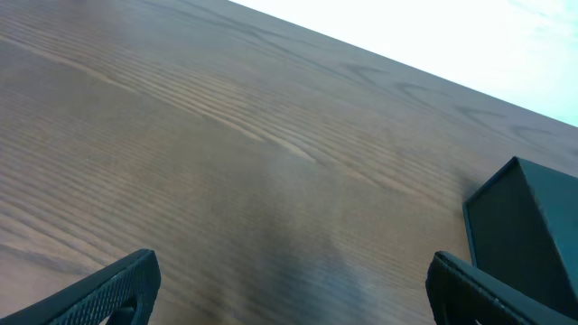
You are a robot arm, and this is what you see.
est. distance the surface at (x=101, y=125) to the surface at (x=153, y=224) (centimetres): 13.1
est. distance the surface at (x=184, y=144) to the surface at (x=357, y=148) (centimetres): 19.6
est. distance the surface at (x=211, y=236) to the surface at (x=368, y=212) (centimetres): 15.2
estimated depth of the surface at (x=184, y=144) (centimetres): 29.6
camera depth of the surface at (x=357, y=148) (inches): 14.0
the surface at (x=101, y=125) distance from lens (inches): 11.4
